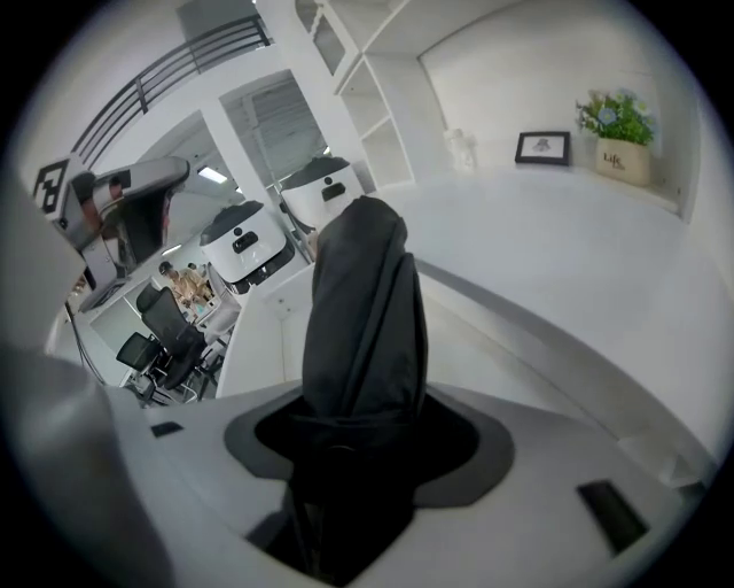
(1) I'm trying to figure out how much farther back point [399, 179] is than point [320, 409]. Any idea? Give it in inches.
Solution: 23.5
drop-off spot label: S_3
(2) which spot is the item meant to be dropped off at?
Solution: spot S_3
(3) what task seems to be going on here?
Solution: a gripper seems to be handling a folded black fabric item by a white shelf unit.
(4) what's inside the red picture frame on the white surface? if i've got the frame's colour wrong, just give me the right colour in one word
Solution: black
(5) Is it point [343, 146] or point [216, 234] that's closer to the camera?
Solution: point [216, 234]
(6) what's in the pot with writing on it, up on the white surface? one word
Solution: flowers
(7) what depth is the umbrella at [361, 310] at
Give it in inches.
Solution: 3.2
